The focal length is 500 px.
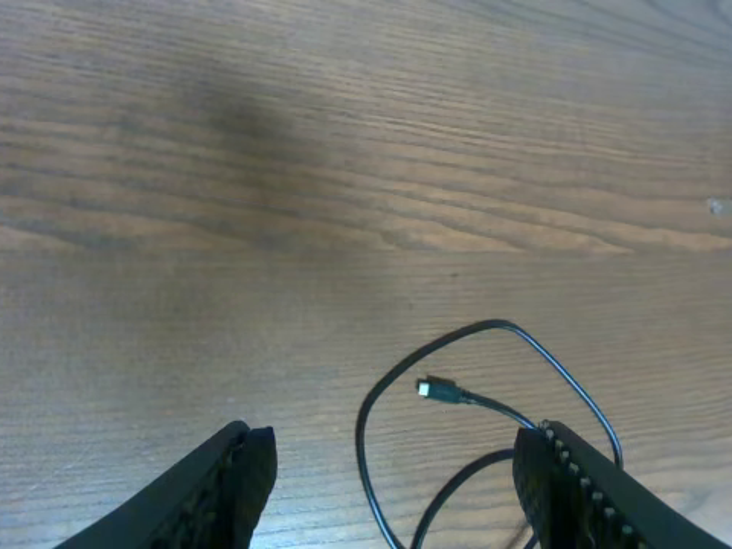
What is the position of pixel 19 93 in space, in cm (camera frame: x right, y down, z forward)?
(-18.1, -9.5, 27.0)

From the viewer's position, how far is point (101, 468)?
0.788 ft

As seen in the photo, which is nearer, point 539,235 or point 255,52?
point 255,52

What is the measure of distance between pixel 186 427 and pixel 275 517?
6.5cm

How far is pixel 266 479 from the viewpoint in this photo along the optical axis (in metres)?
0.083

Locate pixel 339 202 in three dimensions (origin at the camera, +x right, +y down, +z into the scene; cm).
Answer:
(-1.6, -4.5, 30.9)

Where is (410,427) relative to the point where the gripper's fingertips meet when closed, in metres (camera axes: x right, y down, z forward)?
(0.021, 0.056, 0.194)

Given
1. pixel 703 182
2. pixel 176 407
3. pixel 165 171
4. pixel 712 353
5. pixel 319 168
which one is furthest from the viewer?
pixel 703 182

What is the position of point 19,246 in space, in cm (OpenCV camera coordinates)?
(-17.0, -1.4, 25.3)

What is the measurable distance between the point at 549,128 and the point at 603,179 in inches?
2.33

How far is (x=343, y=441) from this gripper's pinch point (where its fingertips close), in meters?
0.191

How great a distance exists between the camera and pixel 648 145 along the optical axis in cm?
40.7

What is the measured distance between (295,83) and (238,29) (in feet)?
0.156

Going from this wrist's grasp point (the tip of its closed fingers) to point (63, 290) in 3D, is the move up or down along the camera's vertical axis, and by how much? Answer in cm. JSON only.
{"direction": "up", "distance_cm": 2.6}

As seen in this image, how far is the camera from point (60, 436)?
23.9 centimetres

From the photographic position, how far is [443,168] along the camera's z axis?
13.32 inches

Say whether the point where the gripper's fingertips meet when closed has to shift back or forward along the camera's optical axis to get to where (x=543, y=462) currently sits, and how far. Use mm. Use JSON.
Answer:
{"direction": "back", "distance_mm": 20}

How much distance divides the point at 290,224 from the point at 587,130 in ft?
0.844

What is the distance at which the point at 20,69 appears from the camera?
0.273 metres

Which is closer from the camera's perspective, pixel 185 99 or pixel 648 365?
pixel 185 99

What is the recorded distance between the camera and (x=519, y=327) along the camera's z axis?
0.324 m

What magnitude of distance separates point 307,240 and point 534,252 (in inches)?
6.35

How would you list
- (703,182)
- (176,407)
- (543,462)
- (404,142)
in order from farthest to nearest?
1. (703,182)
2. (404,142)
3. (176,407)
4. (543,462)

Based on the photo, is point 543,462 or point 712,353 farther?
point 712,353

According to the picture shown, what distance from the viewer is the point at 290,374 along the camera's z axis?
0.276 m

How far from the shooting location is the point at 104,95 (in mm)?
282

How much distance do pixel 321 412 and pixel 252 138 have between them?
166 millimetres
